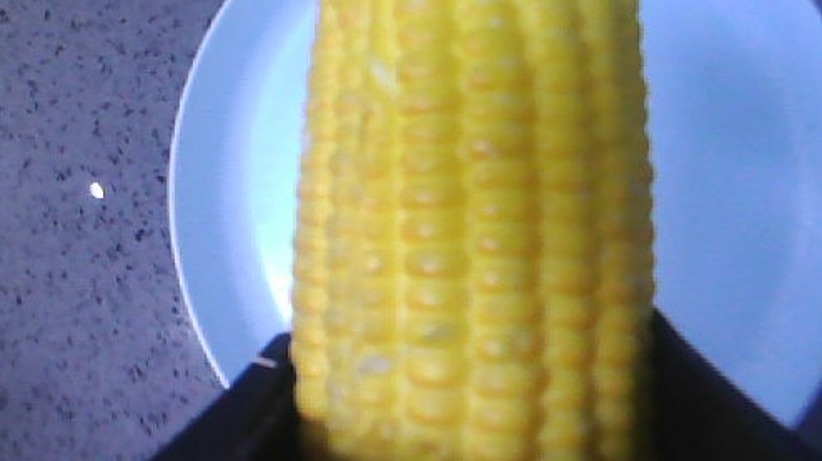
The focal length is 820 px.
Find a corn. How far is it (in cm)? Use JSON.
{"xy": [473, 187], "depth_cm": 8.5}
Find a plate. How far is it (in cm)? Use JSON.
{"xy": [764, 135], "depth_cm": 22.2}
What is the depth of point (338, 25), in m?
0.097
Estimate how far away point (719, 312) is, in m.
0.218
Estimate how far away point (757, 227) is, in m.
0.219
